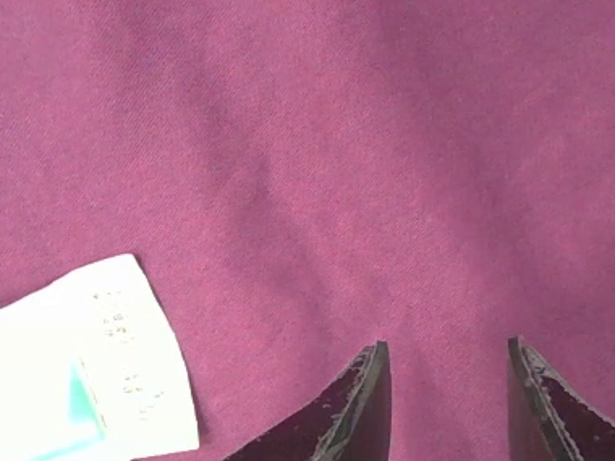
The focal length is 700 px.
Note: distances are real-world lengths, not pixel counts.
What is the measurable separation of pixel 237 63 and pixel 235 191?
0.034 metres

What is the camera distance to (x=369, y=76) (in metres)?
0.192

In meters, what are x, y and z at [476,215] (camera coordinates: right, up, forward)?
(0.048, 0.004, 0.195)

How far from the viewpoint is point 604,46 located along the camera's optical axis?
0.184 metres

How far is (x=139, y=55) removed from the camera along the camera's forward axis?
0.198 meters

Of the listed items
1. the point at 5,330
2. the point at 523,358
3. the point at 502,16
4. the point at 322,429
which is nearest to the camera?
the point at 322,429

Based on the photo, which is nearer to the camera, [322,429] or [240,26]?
[322,429]

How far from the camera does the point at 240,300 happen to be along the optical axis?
20.6 cm

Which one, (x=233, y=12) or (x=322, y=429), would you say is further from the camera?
(x=233, y=12)

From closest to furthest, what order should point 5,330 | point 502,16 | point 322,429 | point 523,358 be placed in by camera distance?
point 322,429 < point 523,358 < point 502,16 < point 5,330

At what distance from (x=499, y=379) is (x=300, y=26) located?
114 mm

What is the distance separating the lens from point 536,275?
0.195m

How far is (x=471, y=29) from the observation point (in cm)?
18.7

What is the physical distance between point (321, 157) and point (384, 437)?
0.291 feet

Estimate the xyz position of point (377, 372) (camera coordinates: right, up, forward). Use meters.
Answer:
(0.013, -0.026, 0.125)

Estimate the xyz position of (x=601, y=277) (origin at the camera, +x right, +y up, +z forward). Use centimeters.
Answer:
(8.6, -1.3, 19.3)

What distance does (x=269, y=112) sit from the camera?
0.197 meters

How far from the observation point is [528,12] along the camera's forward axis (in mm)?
185

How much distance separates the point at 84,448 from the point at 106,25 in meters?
0.118

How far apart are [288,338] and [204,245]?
35 mm

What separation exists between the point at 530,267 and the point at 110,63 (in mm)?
126

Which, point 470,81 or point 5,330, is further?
point 5,330

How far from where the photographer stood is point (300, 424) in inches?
3.89
